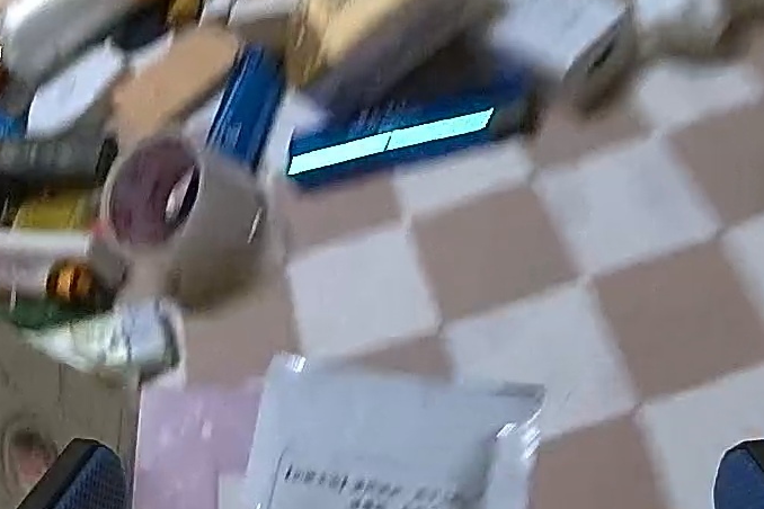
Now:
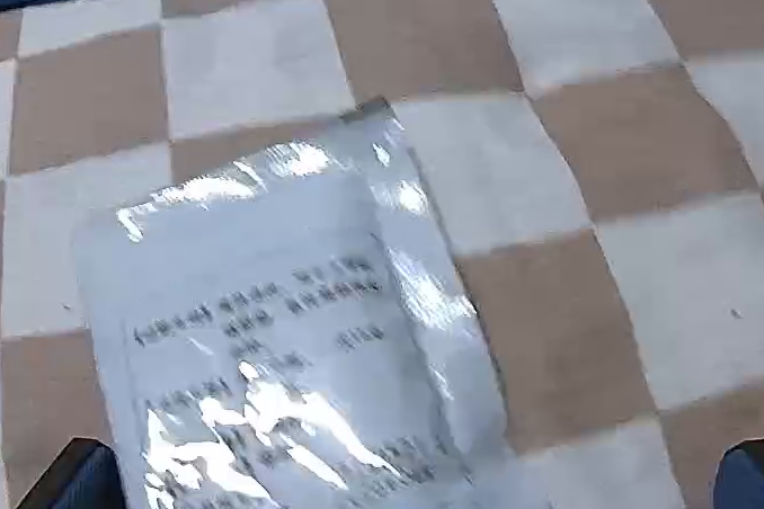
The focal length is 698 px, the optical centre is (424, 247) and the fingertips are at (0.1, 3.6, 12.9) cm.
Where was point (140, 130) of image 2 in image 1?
[550, 274]
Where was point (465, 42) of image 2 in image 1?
out of view
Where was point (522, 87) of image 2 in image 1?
out of view
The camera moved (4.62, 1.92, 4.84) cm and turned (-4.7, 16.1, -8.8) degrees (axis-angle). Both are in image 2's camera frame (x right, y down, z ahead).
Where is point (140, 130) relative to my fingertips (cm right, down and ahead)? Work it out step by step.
Match in image 1: (550, 274)
Lens distortion: too large to triangulate
Depth ~ 14.8 cm
Right of the camera ~ -6.5 cm
Down from the camera ~ -2.7 cm
Offset = (right, down, depth) - fingertips = (-6.5, -2.7, 14.8) - (0.1, 3.6, 12.9) = (-6.6, -6.3, 1.9) cm
Between the fingers? no
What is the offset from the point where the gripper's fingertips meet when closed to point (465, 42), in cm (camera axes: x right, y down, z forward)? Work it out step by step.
Match in image 1: out of view, so can't triangulate
Depth ~ 16.3 cm
Right of the camera = (x - centre x) * depth / focal length = (465 - 424) * 16.3 / 698 = 1.0 cm
Down from the camera = (y - centre y) * depth / focal length = (42 - 247) * 16.3 / 698 = -4.8 cm
Offset = (right, down, depth) - fingertips = (1.0, -4.8, 16.3) - (0.1, 3.6, 12.9) = (0.9, -8.4, 3.4) cm
Between the fingers? no
